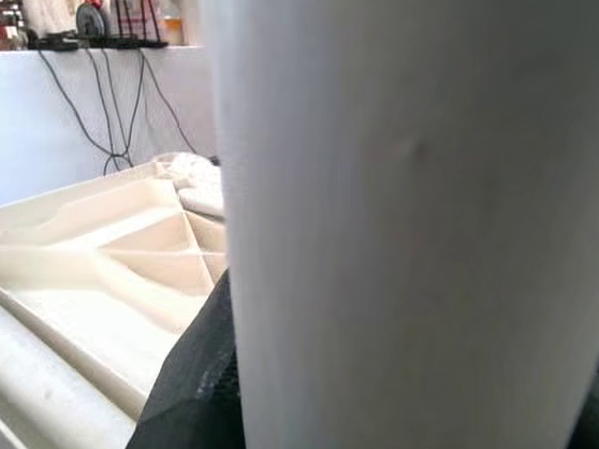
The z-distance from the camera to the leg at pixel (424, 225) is 4.4 centimetres.
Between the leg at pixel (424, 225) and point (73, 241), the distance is 47.2 centimetres.
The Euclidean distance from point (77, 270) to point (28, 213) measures 15.0 centimetres.
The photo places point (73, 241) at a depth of 45.0 centimetres.
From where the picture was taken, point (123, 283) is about 35.2 centimetres away.
